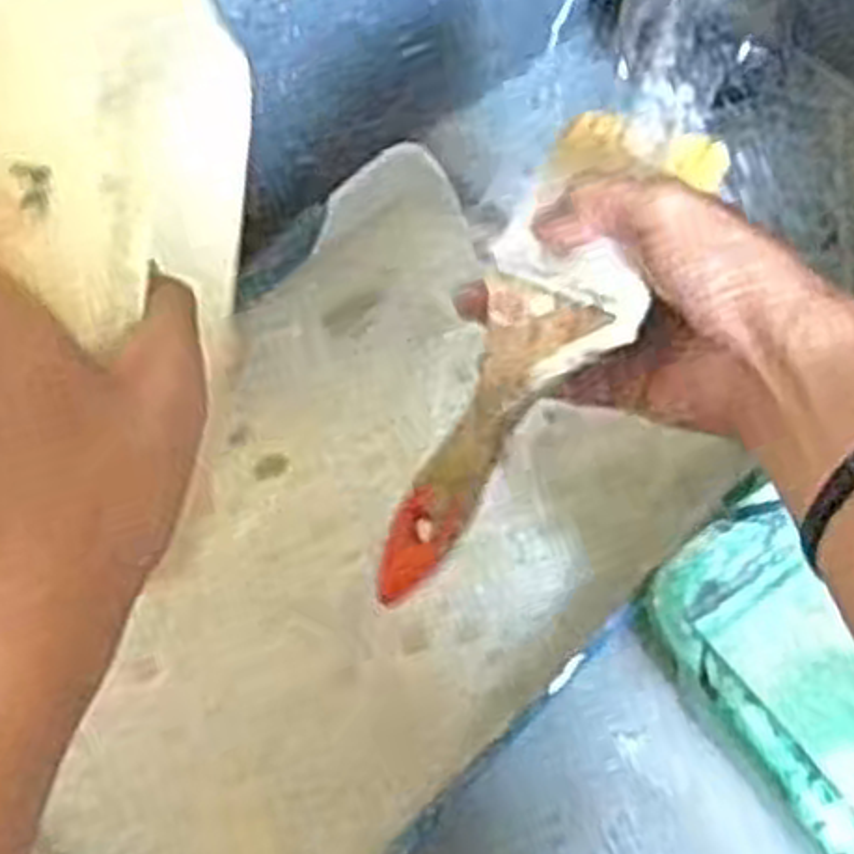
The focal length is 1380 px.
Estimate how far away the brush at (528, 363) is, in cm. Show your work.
Edges: (661, 127), (383, 605)
Physical size parallel to the image plane ≈ 21.4 cm
Apparent size = √((661 − 383)² + (605 − 127)²) = 553 px
Distance = focal length × physical size / apparent size = 1380 × 21.4 / 553 = 53.4 cm
